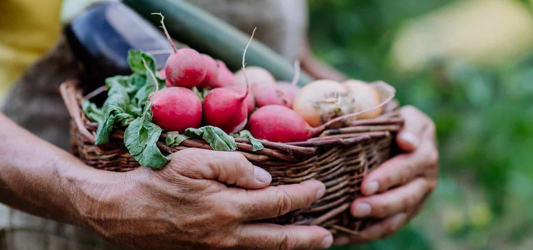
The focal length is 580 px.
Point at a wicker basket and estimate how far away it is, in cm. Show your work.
Location: (276, 158)
Edges: (70, 137), (388, 158)
Size in pixels = √((388 − 70)² + (158 − 137)²) = 319 px
True size ≈ 24.1 cm
Distance from the camera = focal length × true size ÷ size in pixels = 580 × 24.1 ÷ 319 = 43.8 cm
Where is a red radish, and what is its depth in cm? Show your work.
Location: (292, 122)
Edges: (249, 129), (394, 96)
Size in pixels = √((394 − 249)² + (129 − 96)²) = 149 px
True size ≈ 11.0 cm
Distance from the camera = focal length × true size ÷ size in pixels = 580 × 11.0 ÷ 149 = 42.8 cm
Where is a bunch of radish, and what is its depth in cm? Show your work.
Location: (256, 98)
Edges: (156, 92), (382, 111)
Size in pixels = √((382 − 156)² + (111 − 92)²) = 227 px
True size ≈ 17.0 cm
Distance from the camera = focal length × true size ÷ size in pixels = 580 × 17.0 ÷ 227 = 43.4 cm
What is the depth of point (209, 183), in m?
0.386
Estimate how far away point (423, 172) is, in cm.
52.9
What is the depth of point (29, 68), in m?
0.550
